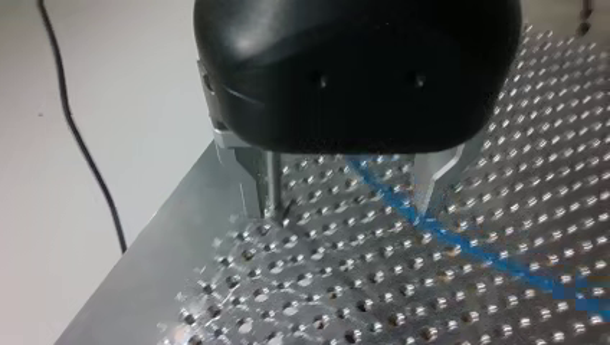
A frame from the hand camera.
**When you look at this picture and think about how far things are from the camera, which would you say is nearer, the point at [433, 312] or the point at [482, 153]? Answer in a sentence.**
For the point at [433, 312] versus the point at [482, 153], closer to the camera is the point at [433, 312].

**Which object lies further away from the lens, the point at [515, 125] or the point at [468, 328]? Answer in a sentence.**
Out of the point at [515, 125] and the point at [468, 328], the one further from the camera is the point at [515, 125].

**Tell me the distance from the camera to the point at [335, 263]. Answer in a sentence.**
Measured from the camera, the point at [335, 263] is 0.284 m away.

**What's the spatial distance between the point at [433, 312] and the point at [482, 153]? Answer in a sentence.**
From the point at [433, 312] to the point at [482, 153] it is 0.138 m.

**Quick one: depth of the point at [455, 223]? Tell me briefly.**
The depth at the point at [455, 223] is 0.303 m.

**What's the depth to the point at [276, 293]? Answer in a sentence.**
Relative to the camera, the point at [276, 293] sits at a depth of 0.271 m.

